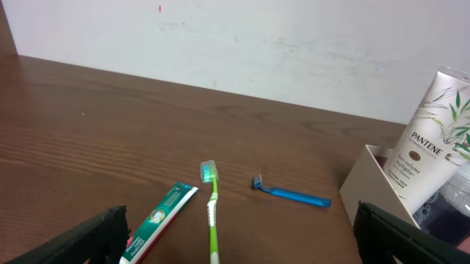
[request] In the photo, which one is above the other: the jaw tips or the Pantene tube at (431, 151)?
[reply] the Pantene tube at (431, 151)
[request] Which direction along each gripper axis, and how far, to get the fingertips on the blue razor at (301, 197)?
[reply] right: 9.1 cm / down: 15.7 cm / forward: 18.9 cm
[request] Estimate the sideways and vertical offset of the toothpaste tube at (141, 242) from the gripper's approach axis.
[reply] left: 9.1 cm / down: 12.3 cm
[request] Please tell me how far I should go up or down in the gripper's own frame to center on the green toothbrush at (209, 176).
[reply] down: 13.0 cm
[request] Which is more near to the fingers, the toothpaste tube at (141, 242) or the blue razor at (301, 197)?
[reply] the toothpaste tube
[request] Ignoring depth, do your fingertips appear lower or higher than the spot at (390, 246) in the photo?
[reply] higher
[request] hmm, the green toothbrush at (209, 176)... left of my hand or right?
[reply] left
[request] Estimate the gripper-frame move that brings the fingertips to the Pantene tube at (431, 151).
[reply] right: 18.8 cm / down: 4.4 cm / forward: 12.6 cm
